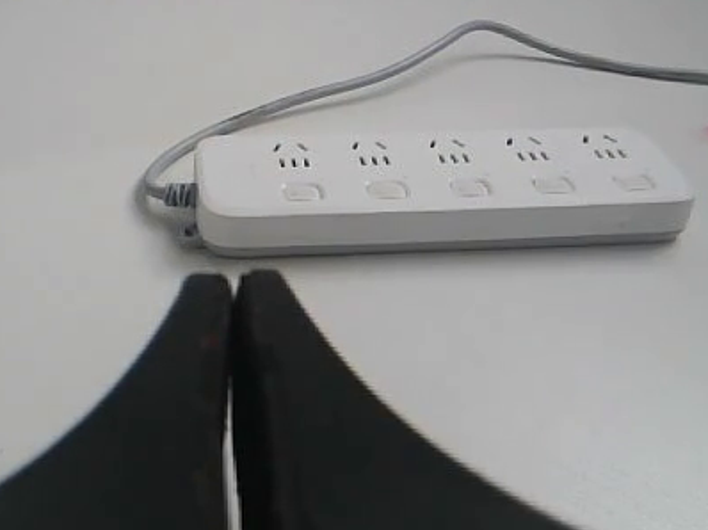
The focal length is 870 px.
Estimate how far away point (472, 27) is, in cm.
64.4
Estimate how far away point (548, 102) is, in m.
0.566
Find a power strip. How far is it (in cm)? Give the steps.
Location: (520, 185)
Endpoints: (198, 196), (689, 186)
Apparent size = sqrt((689 - 198)^2 + (196 - 186)^2) = 491 px
Real size: about 24.5 cm
Distance = focal length * real size / apparent size = 870 * 24.5 / 491 = 43.4 cm
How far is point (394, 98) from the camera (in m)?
0.563
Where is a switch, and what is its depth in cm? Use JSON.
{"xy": [388, 189], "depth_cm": 42.4}
